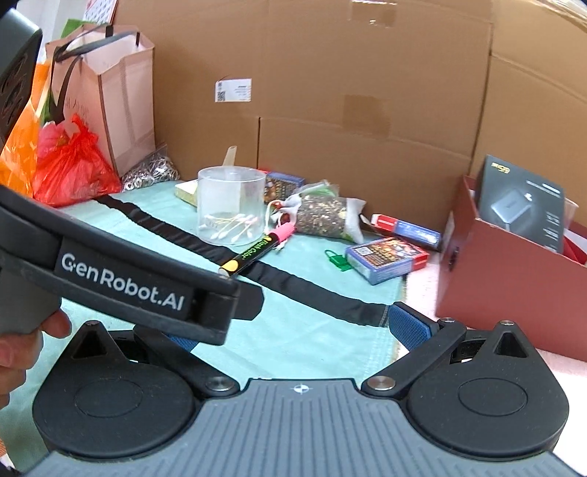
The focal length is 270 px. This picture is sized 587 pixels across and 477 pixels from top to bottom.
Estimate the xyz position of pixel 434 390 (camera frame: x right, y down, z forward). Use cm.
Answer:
(3.0, 3.5, 5.0)

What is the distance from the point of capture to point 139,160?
50.4 cm

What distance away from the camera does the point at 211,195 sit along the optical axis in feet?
1.017

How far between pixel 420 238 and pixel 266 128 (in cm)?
29.5

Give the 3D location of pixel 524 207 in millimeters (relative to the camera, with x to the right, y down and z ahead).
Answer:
(206, -29, 191)

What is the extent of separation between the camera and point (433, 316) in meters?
0.244

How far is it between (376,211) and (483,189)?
209mm

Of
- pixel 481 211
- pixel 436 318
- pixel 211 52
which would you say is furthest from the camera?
pixel 211 52

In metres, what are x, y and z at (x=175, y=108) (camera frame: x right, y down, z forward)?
(-0.264, -0.269, 0.482)

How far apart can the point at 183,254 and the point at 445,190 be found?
363mm

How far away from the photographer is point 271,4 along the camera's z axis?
0.322 m

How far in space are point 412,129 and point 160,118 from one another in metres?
0.510

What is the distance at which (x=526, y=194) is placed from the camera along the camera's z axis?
193 mm

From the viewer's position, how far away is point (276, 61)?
1.212ft

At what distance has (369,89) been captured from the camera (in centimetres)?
34.0

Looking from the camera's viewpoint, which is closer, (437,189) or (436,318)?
(436,318)

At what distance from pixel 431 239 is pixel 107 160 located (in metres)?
0.573

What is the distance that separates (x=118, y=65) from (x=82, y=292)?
0.449m

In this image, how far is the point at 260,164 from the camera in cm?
46.2

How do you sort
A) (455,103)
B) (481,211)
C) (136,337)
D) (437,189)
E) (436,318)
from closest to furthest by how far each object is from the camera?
(136,337), (481,211), (436,318), (455,103), (437,189)

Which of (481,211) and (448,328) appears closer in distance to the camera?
(448,328)

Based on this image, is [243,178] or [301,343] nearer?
[301,343]

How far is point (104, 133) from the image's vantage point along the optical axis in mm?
367
